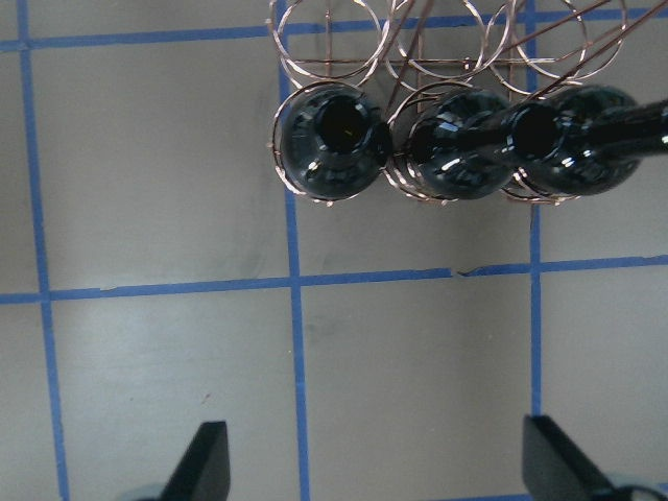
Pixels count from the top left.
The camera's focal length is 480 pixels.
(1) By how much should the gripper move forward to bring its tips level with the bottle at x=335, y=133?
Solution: 0.14 metres
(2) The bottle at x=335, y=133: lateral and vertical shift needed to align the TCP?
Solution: Left by 0.01 metres, up by 0.12 metres
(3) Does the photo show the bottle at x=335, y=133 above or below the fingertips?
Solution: Above
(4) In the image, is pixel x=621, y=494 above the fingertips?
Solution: No
